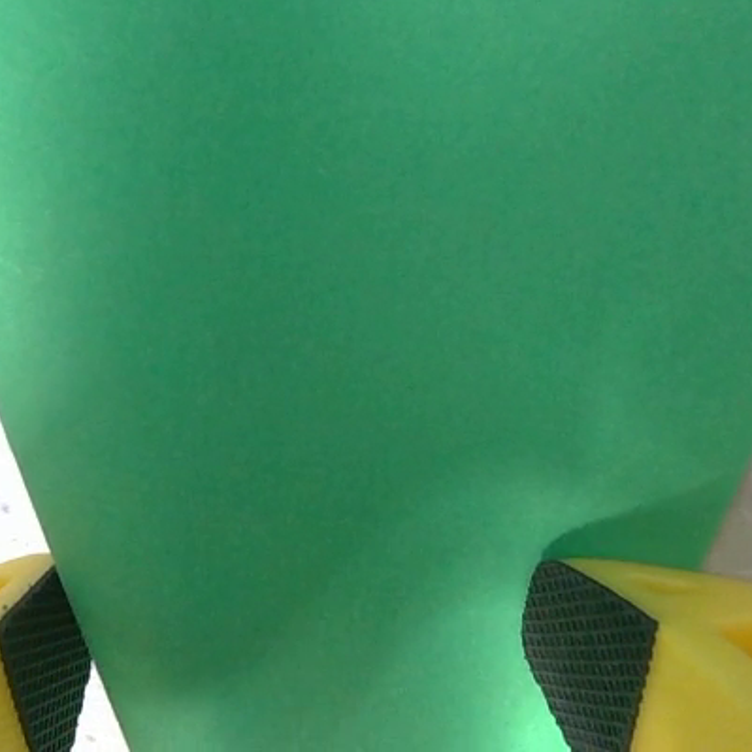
How far would my fingertips travel in a straight line to get to the green sheet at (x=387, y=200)?
[A] 186 millimeters
[B] 26 millimeters
[C] 50 millimeters
[D] 96 millimeters

C

